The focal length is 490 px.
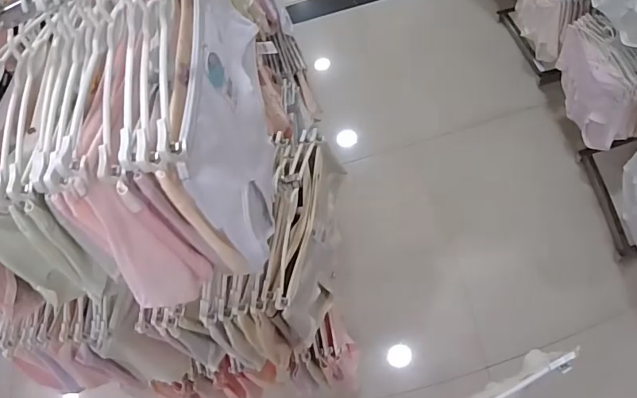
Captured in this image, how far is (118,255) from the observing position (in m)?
0.340

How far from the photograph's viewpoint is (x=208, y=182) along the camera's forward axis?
35.8cm

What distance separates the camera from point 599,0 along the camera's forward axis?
0.993 m

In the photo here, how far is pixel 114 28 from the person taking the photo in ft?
1.132

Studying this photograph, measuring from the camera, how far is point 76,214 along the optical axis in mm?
312

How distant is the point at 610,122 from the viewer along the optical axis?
110.9 centimetres

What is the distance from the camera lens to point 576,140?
1446mm

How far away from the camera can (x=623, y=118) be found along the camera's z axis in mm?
1050

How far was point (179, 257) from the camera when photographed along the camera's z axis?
0.403 metres
